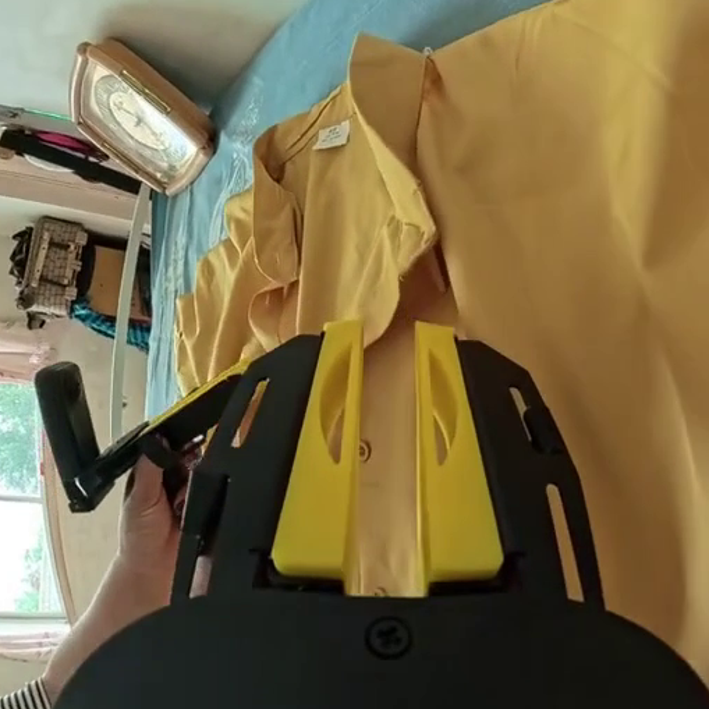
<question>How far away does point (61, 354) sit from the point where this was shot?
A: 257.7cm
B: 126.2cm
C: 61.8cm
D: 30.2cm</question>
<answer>A</answer>
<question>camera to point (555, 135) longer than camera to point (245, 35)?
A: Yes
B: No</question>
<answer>B</answer>
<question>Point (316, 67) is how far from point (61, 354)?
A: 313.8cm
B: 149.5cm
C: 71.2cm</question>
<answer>A</answer>
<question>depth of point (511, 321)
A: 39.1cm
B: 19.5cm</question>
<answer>B</answer>
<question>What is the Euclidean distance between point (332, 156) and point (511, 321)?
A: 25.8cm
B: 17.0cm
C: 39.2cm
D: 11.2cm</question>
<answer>A</answer>
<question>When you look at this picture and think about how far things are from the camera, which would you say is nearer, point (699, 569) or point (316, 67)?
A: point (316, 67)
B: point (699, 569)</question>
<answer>B</answer>
